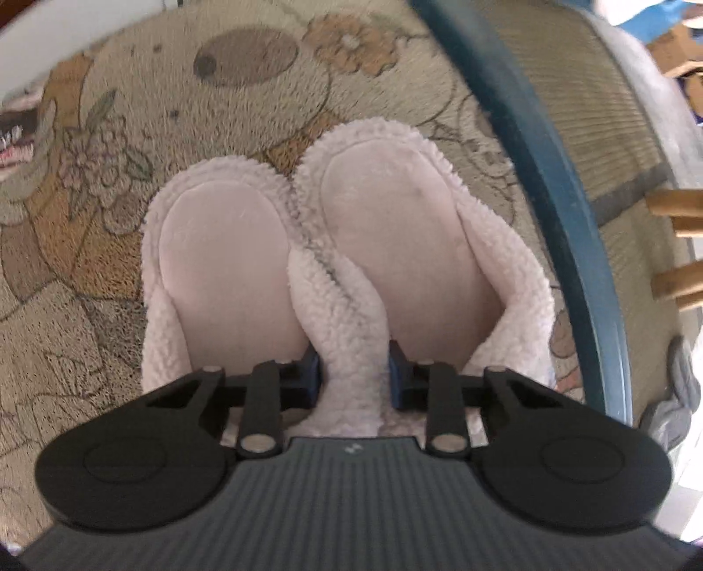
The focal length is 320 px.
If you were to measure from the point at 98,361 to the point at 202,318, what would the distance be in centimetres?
11.8

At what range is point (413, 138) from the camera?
0.154 m

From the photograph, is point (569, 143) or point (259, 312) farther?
point (569, 143)

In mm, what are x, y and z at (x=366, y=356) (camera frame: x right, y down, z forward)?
(5, 30, 112)

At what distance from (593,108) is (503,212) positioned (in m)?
0.367

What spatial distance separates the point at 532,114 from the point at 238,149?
0.249 m

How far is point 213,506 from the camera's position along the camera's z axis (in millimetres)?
38

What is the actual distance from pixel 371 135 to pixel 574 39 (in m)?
0.623

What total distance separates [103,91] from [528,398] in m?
0.323

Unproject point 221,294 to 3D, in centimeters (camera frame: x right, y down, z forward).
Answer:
(-5.4, 1.0, 12.7)

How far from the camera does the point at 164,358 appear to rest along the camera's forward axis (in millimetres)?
104

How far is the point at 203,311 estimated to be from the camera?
0.125 meters

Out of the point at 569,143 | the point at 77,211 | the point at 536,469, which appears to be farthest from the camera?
the point at 569,143

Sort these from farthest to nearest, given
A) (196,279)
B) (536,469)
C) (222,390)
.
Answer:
(196,279) > (222,390) > (536,469)

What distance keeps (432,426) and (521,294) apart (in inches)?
3.23

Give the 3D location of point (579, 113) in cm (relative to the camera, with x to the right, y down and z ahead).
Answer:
(33.4, -23.2, 35.3)

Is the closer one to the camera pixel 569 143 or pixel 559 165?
pixel 559 165

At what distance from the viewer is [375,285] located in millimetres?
137

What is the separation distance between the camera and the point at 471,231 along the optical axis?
0.140m

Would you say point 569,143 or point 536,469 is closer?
point 536,469

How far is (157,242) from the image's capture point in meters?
0.134

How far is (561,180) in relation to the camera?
0.776 ft

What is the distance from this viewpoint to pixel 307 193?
147 mm
